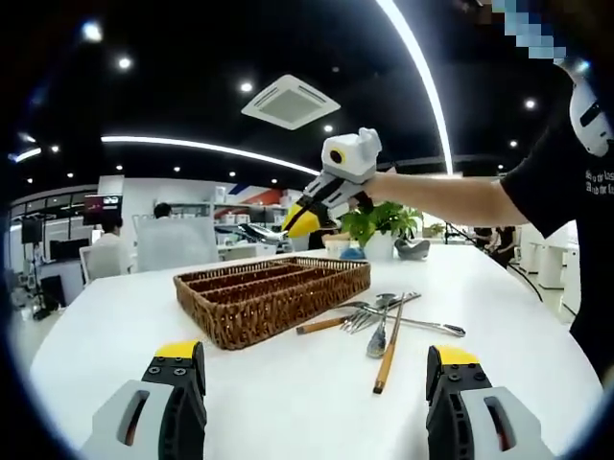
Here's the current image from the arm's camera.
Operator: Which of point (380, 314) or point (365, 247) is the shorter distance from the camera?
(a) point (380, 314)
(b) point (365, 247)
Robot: a
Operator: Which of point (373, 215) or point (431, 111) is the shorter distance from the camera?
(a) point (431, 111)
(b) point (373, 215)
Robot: b
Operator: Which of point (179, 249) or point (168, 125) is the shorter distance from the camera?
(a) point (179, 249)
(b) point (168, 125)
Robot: a
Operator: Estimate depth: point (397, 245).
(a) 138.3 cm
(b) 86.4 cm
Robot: b
